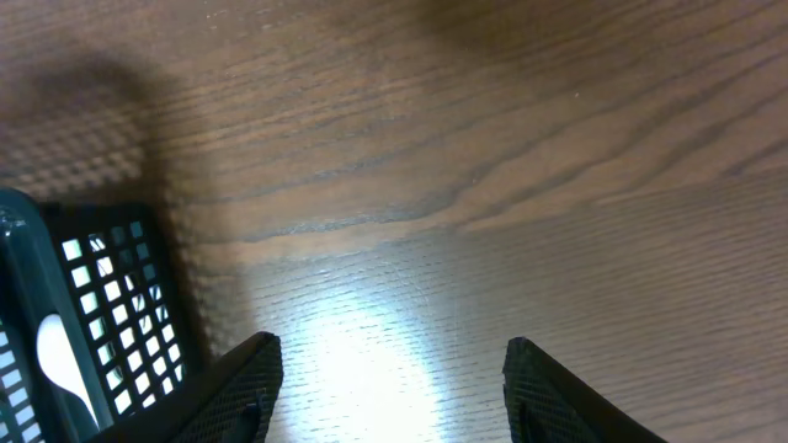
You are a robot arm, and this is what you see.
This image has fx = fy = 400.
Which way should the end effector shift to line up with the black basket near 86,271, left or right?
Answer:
From what I can see, left.
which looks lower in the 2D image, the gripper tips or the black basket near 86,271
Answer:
The gripper tips are lower in the 2D image.
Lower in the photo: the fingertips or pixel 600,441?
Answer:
Pixel 600,441 is lower in the photo.
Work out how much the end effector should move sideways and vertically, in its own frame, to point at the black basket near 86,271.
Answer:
Move the gripper 133 mm left and 21 mm down.
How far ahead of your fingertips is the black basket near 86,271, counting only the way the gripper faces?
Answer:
Approx. 76 mm.
